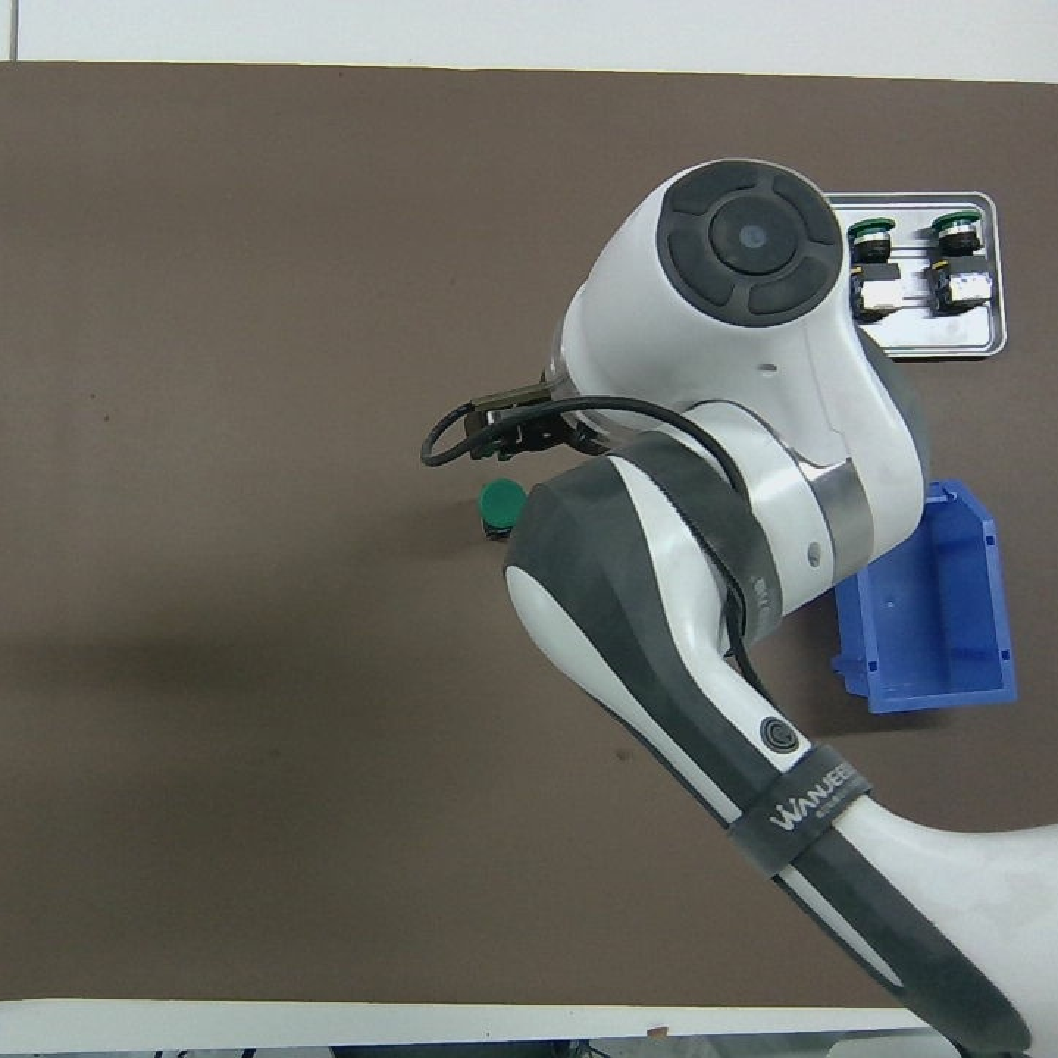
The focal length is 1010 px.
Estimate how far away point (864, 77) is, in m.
0.885
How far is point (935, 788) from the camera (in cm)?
83.8
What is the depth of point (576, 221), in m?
0.882
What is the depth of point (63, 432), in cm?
85.3
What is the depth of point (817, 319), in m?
0.368
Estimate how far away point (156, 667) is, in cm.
84.2
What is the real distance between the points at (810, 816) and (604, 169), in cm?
68.1
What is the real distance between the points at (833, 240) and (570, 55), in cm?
59.9
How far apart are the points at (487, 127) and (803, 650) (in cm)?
52.8
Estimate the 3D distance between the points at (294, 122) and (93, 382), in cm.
28.8
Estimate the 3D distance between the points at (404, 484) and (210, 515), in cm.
16.6
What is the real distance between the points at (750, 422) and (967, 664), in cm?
53.2
